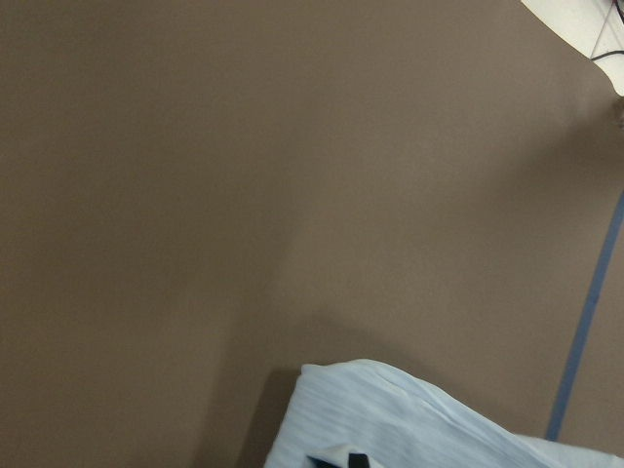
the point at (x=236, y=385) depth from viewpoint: 8.5 inches.
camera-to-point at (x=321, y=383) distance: 8.6 inches.
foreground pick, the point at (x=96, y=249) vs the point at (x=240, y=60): The point at (x=96, y=249).
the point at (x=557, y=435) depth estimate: 11.1 inches.
